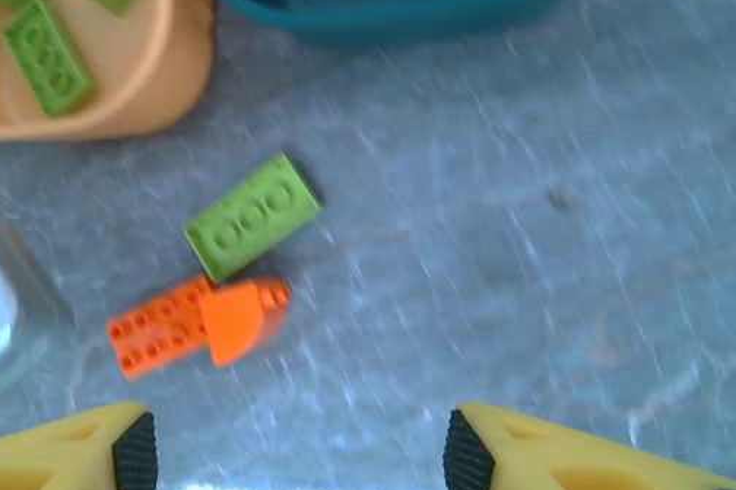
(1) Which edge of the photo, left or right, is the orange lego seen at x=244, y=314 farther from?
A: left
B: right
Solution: B
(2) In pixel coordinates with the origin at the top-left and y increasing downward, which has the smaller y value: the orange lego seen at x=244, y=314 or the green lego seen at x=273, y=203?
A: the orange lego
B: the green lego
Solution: B
